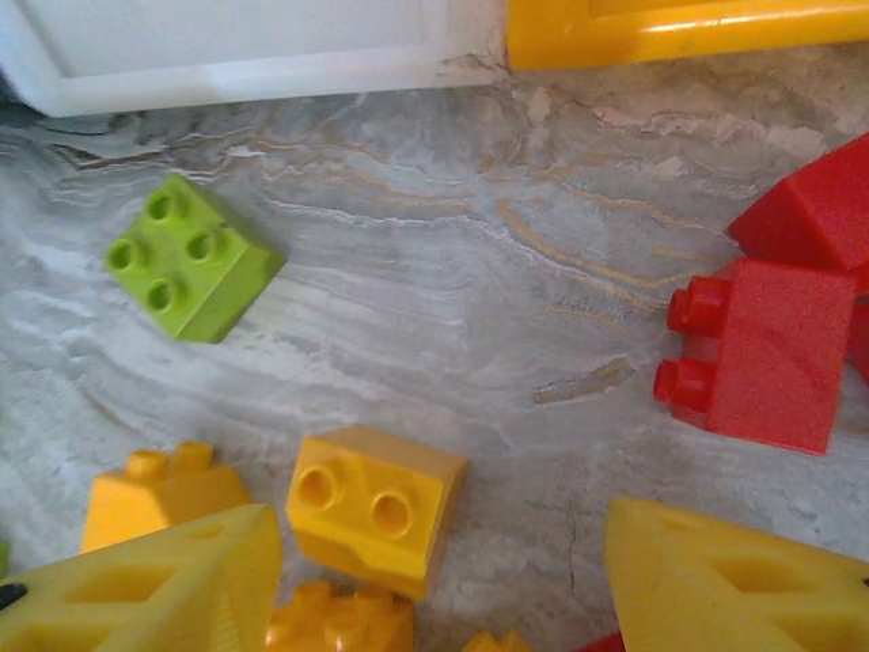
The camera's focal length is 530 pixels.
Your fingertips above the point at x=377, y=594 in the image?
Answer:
Yes.
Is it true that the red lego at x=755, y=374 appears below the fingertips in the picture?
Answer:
No.
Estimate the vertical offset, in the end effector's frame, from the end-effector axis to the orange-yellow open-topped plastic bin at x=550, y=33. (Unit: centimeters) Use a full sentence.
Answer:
The TCP, moving up or down in the tool frame to center on the orange-yellow open-topped plastic bin at x=550, y=33, needs to go 8.0 cm up.
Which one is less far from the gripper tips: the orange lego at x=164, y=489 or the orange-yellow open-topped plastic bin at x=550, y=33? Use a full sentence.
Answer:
For the orange lego at x=164, y=489 versus the orange-yellow open-topped plastic bin, the item nearer the tool tip is the orange lego.
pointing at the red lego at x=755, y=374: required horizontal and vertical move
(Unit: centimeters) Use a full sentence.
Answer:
You point straight at the red lego at x=755, y=374 after moving 5.4 cm to the right and 2.6 cm up.
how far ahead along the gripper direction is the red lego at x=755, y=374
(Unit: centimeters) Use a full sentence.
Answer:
In the gripper's forward direction, the gap from the tips to the red lego at x=755, y=374 measures 0.9 cm.
